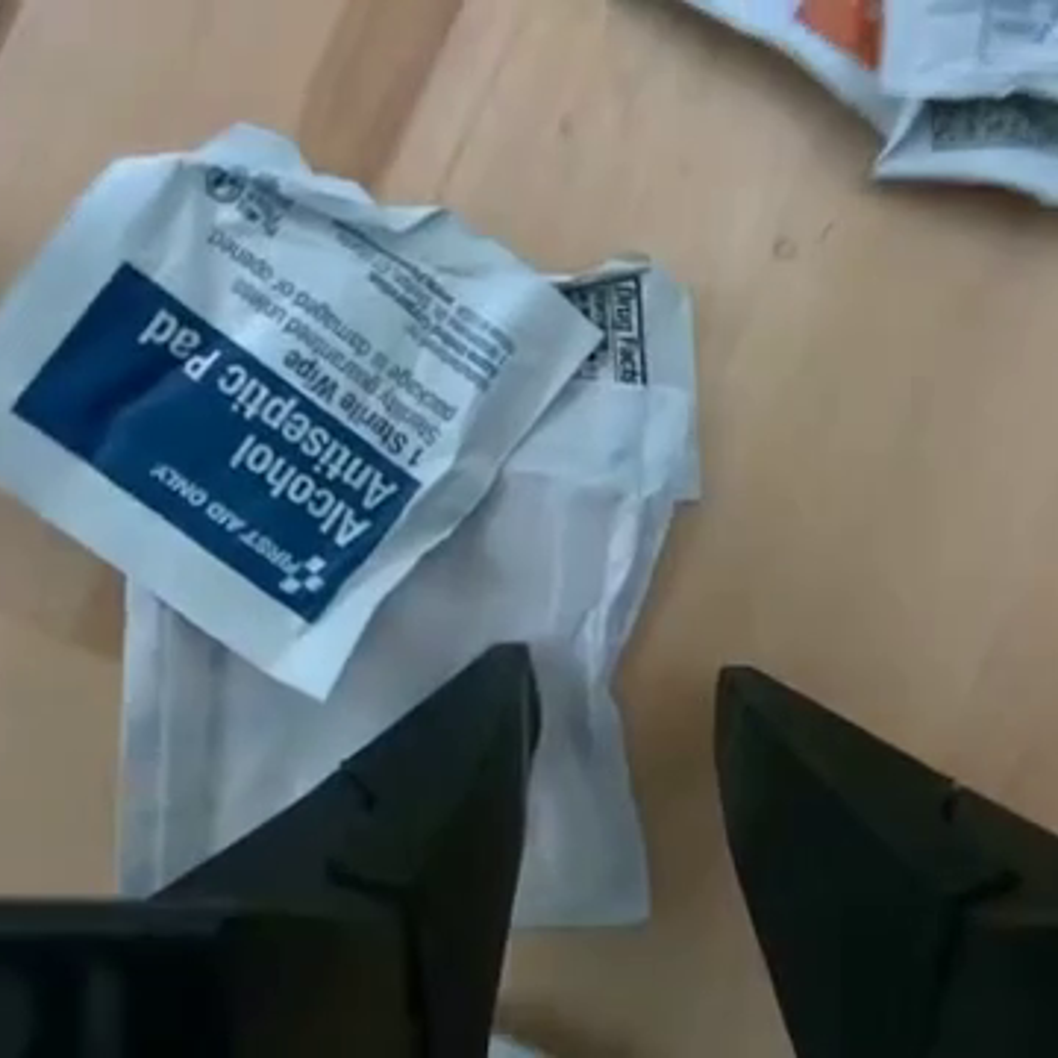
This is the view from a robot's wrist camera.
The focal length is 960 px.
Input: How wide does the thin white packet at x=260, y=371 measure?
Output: roughly 5.0 cm
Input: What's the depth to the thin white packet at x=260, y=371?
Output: roughly 9.9 cm
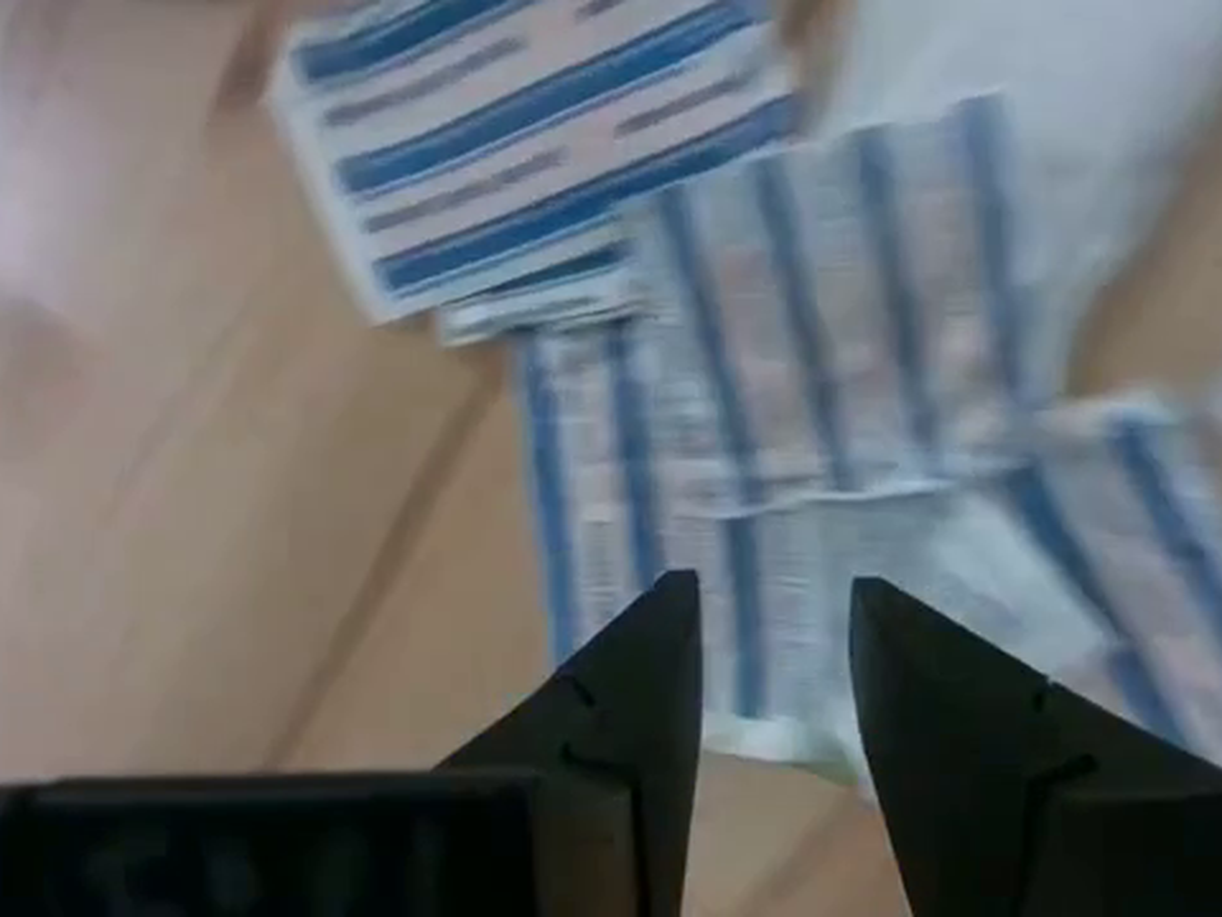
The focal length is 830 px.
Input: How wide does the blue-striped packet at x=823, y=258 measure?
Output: roughly 6.1 cm
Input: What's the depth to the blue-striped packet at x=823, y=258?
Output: roughly 13.9 cm
